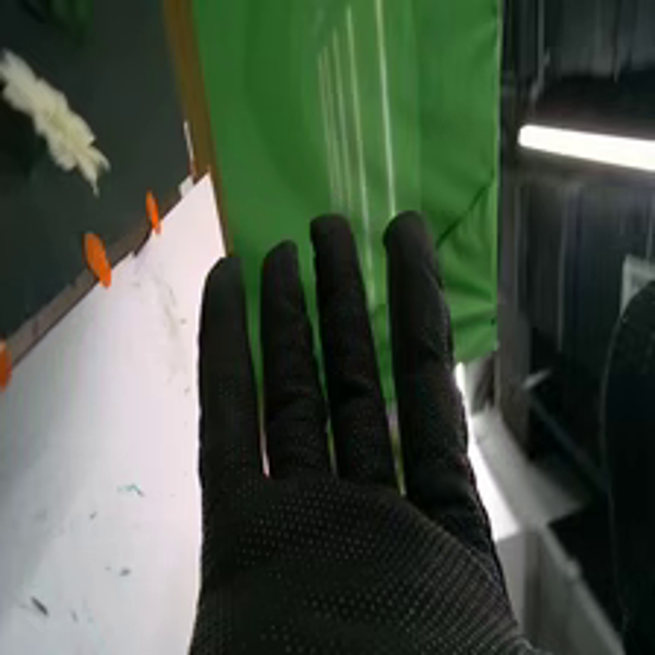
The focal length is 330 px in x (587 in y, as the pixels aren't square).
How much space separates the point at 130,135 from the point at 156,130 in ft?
0.16

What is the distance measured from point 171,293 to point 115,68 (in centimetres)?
10.4

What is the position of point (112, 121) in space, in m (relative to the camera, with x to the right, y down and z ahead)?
(-0.154, -0.081, 0.231)

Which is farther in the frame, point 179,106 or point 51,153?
point 179,106

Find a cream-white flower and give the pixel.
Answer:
[57, 118]

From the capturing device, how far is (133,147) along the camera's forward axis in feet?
0.83

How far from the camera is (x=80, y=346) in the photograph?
0.566 feet

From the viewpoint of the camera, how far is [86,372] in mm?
174

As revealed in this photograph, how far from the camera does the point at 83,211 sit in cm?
18.7

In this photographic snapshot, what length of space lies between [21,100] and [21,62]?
12mm

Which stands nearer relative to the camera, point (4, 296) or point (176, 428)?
point (4, 296)

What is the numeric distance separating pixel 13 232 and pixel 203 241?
9.73 inches

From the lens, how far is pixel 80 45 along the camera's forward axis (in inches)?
8.12

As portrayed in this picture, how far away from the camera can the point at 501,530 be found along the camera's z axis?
2888mm

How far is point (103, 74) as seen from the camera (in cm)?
23.1

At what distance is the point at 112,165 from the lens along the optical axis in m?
0.22

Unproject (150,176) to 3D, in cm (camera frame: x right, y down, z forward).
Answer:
(-15.1, -7.0, 27.5)

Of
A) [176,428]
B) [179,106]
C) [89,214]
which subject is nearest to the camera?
[89,214]
